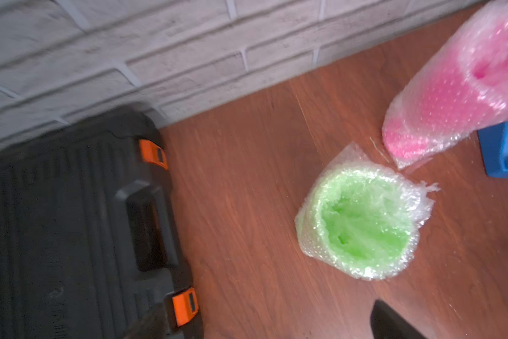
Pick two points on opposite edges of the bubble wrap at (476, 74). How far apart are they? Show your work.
Real size ≈ 10.2 cm
Endpoints: (457, 30), (498, 123)
Apparent size = sqrt((498 - 457)^2 + (123 - 30)^2) = 102 px
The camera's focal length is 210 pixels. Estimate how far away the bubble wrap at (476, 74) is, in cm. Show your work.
Depth = focal length * real size / apparent size = 210 * 10.2 / 102 = 21.0 cm
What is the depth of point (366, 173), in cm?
18.2
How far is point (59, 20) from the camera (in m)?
0.23
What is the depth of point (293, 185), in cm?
36.9
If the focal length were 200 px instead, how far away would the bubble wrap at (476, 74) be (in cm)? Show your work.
Depth = focal length * real size / apparent size = 200 * 10.2 / 102 = 20.0 cm
